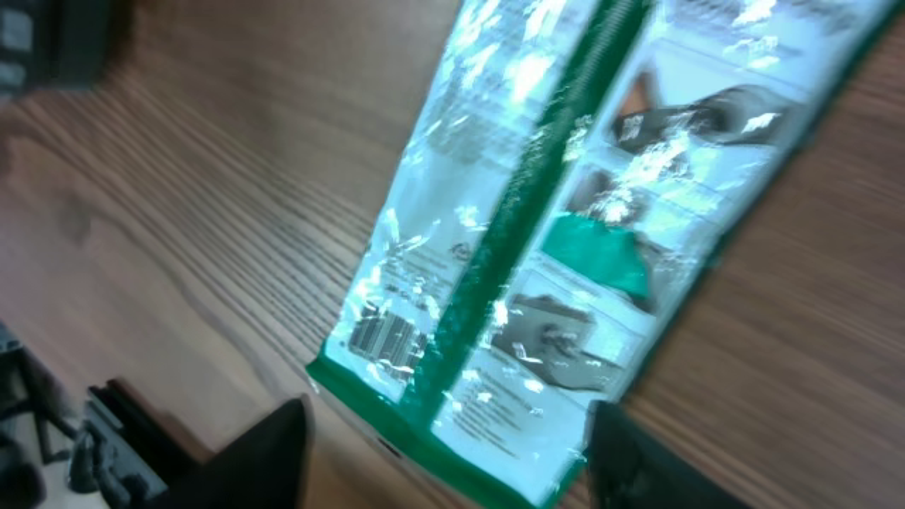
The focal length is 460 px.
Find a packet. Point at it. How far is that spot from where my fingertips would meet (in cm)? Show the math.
Where the fingertips would meet: pixel (447, 421), depth ≈ 9.5 cm
Packet: pixel (620, 113), depth ≈ 16.7 cm
Ahead = object depth - fingertip depth = 16.7 - 9.5 = 7.2 cm
Right of the fingertips ≈ 6.3 cm
Down from the fingertips ≈ -8.6 cm
Total distance = sqrt(ahead^2 + right^2 + down^2) = sqrt(7.2^2 + 6.3^2 + (-8.6)^2) = 12.9 cm
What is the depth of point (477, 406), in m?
0.207
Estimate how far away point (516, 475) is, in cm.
20.6
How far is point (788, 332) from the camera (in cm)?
16.2
